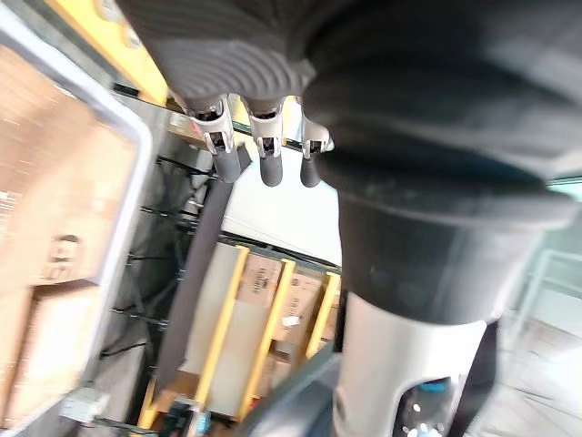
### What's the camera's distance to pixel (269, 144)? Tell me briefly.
Estimated at 16.1 cm.

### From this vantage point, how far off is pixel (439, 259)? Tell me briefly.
Roughly 6.2 cm from the viewpoint.

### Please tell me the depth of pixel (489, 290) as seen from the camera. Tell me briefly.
That's 6.6 cm.

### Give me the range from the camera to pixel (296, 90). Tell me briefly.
That's 8.9 cm.

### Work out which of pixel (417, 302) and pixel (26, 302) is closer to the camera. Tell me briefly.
Pixel (417, 302), it seems.

